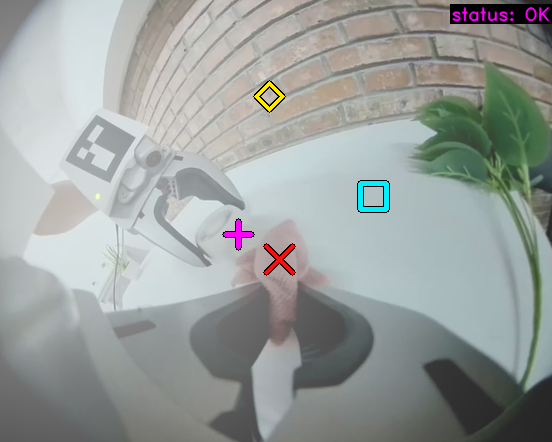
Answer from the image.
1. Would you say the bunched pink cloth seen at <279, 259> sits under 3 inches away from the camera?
No
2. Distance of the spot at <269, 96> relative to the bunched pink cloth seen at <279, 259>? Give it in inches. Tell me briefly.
I get 15 inches.
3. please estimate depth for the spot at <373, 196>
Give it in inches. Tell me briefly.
The camera is 5 inches from the spot at <373, 196>.
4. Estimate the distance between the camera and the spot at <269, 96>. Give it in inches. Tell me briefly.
11 inches from the camera.
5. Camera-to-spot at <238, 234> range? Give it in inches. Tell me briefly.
The camera is 6 inches from the spot at <238, 234>.
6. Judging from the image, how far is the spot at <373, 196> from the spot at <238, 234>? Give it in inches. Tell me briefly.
I'd say 6 inches.
